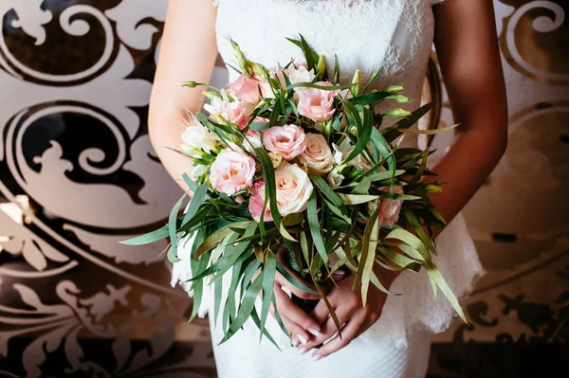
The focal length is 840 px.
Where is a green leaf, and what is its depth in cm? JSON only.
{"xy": [368, 255], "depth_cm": 101.1}
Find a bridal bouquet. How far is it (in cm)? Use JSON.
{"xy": [302, 188], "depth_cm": 97.4}
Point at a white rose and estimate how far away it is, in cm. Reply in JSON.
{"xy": [291, 189], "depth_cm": 97.5}
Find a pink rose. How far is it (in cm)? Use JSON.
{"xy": [230, 110], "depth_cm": 102.3}
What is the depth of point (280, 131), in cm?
98.7
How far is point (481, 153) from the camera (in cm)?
132.4
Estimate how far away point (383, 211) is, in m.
1.020
